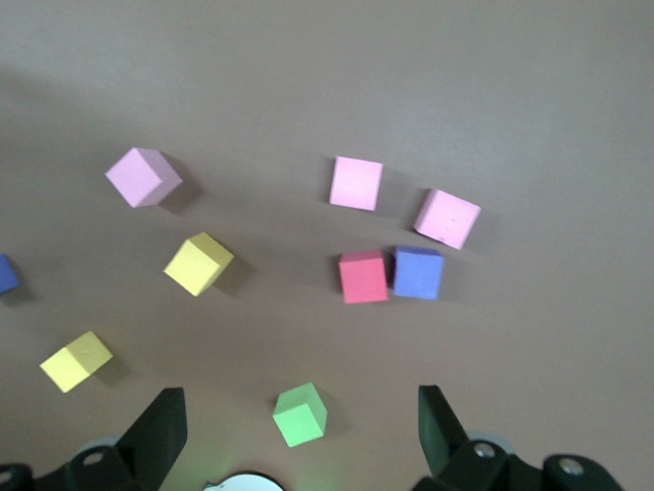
the pink block at (x=141, y=176) width (real): 8.3 cm
the yellow block at (x=200, y=260) breadth: 6.5 cm
